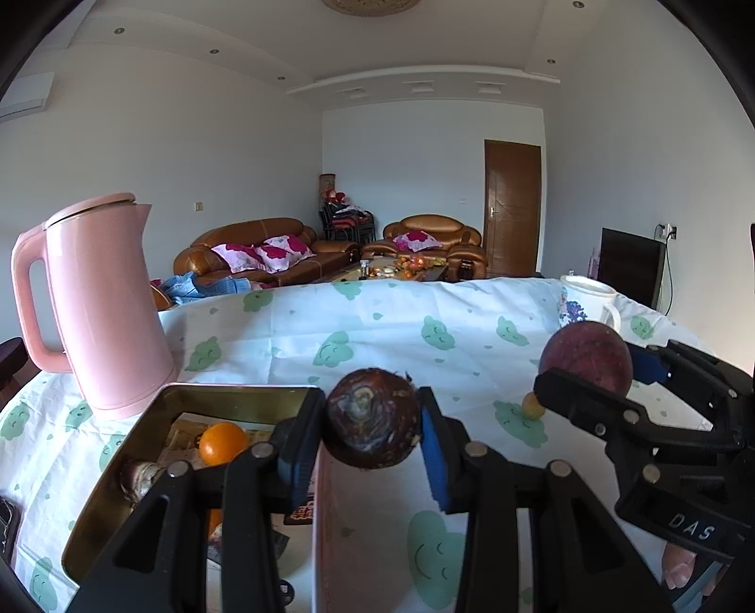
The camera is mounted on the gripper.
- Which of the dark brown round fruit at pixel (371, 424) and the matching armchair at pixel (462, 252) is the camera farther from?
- The matching armchair
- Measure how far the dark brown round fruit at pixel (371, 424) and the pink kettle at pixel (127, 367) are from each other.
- 28.2 cm
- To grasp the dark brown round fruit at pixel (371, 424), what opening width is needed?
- 3.5 cm
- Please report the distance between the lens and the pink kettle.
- 22.0 cm
